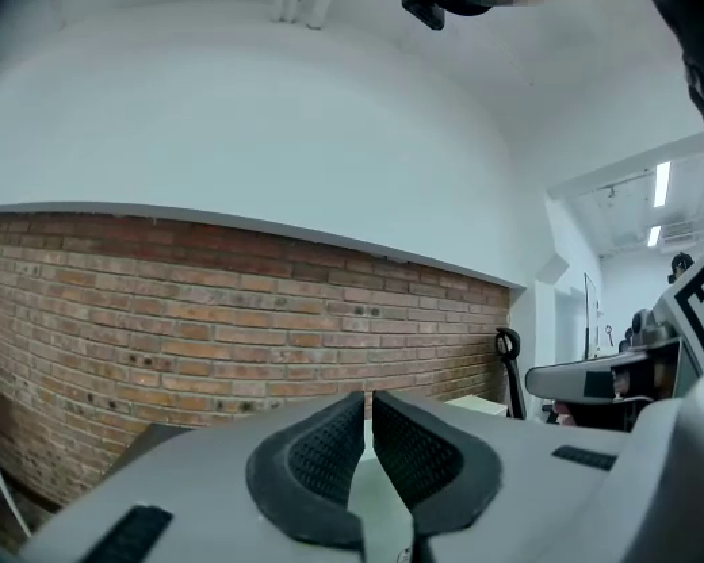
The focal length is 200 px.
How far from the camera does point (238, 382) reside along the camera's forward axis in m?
0.580

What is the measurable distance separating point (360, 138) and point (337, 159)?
0.168 meters

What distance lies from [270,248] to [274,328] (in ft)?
0.899

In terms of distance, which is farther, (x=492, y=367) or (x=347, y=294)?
(x=492, y=367)

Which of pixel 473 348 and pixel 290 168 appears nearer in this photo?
pixel 290 168

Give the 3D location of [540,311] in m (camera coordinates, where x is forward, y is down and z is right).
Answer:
(1.023, 0.190, 1.236)

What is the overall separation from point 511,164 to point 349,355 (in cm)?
195.3

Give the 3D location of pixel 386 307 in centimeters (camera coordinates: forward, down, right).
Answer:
(82.3, 10.9, 14.1)

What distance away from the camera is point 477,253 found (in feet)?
2.952

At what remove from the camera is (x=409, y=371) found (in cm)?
81.6

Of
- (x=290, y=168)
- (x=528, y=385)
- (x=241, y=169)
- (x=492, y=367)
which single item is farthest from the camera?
(x=492, y=367)

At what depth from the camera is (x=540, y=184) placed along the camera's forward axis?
1068mm

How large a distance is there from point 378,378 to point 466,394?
1.927ft

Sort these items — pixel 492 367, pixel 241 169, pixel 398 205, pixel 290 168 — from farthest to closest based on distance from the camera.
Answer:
pixel 492 367 → pixel 398 205 → pixel 290 168 → pixel 241 169

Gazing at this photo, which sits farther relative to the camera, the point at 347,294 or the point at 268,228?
the point at 347,294

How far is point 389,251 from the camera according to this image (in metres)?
0.742

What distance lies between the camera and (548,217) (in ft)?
3.276

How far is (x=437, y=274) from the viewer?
0.956 m

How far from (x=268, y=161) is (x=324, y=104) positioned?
39.3cm

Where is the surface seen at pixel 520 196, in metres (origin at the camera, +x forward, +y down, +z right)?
(1.210, -0.663, 1.265)

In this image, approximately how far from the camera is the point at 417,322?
2.853 feet

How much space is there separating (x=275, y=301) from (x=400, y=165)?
73.0 cm

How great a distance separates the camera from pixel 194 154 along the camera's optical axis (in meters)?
0.498
